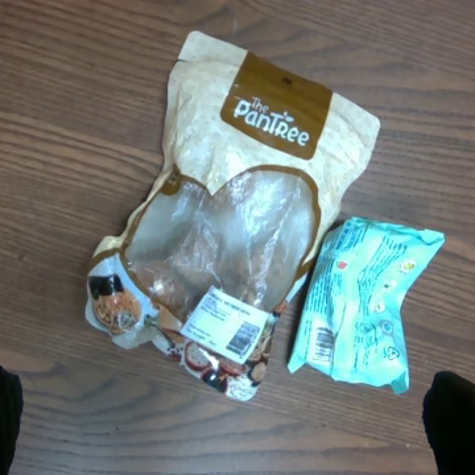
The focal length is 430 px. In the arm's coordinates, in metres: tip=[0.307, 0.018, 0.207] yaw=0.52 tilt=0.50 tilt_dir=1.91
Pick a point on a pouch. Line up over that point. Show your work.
Pouch: pixel (250, 185)
Spot straight below the gripper: (190, 301)
Offset right in the picture ≈ 0.037 m
Offset up in the picture ≈ 0.075 m
Picture right, in the arm's axes = (cos(yaw), sin(yaw)) = (cos(0.52), sin(0.52)) = (0.868, 0.497)
Picture up, in the arm's axes = (-sin(yaw), cos(yaw)) = (-0.497, 0.868)
Move = offset right × picture right + offset up × picture up = 0.037 × (0.868, 0.497) + 0.075 × (-0.497, 0.868) = (-0.005, 0.083) m
Target = tip + move = (0.307, 0.018) + (-0.005, 0.083) = (0.302, 0.101) m
Length of the move = √((-0.005)² + 0.083²) = 0.083 m
Lined up already (within 0.02 m)? 0.083 ≥ 0.02, so no
